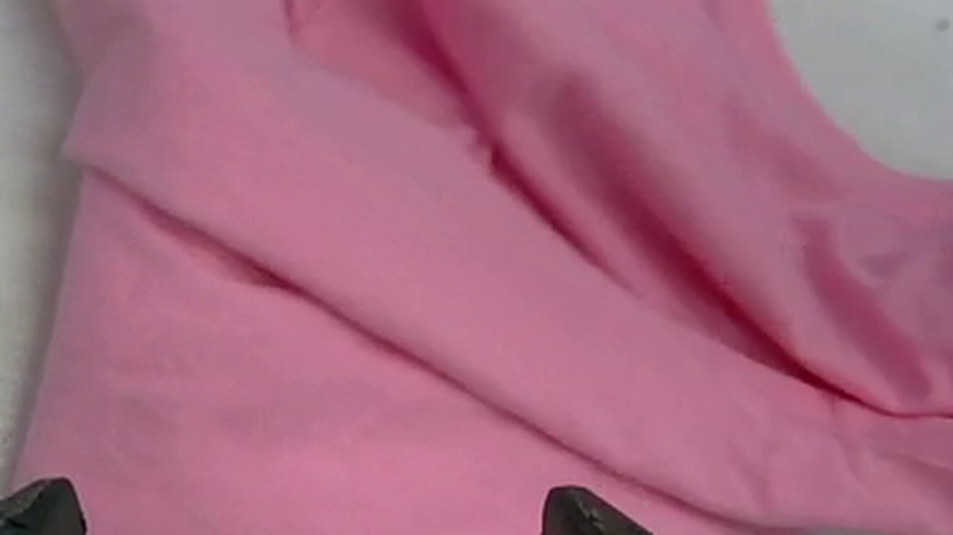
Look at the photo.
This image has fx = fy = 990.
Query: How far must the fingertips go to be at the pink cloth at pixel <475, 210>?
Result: Something like 177 mm.
